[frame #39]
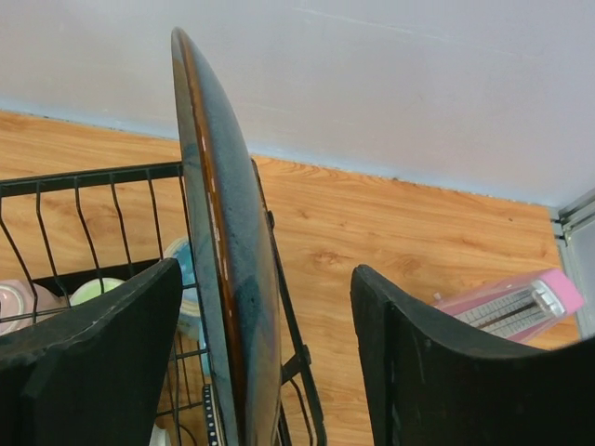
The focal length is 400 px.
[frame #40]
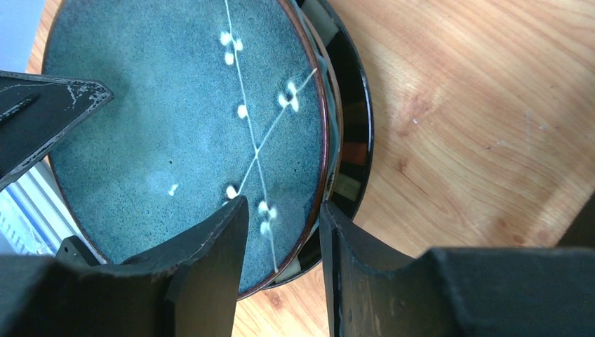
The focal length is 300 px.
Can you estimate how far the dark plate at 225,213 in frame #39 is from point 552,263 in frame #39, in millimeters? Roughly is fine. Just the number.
651

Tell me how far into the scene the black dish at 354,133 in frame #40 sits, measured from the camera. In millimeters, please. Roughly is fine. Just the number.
167

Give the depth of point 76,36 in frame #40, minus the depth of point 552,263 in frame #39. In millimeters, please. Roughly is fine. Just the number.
-421

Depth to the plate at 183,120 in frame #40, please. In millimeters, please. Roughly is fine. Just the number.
183

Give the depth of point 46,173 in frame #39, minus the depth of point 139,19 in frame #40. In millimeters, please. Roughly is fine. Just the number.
351

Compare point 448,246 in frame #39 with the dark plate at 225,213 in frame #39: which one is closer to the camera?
dark plate at 225,213 in frame #39

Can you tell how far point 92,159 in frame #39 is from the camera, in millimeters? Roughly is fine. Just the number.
550

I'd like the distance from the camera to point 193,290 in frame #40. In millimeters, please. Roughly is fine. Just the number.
71

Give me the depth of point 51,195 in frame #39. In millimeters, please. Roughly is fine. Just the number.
513

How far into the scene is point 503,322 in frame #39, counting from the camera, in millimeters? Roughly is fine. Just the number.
392

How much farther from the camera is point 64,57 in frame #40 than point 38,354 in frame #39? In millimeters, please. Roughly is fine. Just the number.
135

